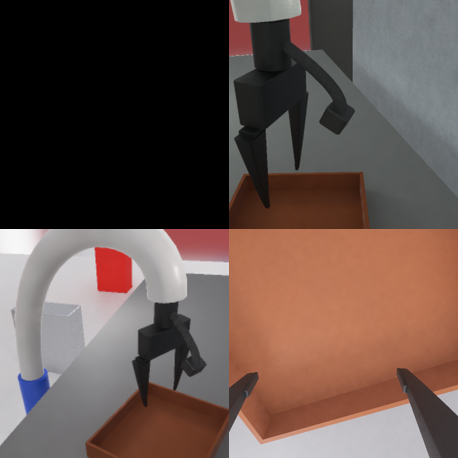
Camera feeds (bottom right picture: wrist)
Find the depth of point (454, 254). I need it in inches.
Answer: 8.8in
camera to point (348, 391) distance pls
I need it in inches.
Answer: 11.6in
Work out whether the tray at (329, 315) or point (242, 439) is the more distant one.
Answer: point (242, 439)
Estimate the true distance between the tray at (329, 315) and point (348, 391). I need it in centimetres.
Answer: 9.8cm
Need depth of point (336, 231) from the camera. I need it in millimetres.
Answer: 214mm
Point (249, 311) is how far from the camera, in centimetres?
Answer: 24.8cm
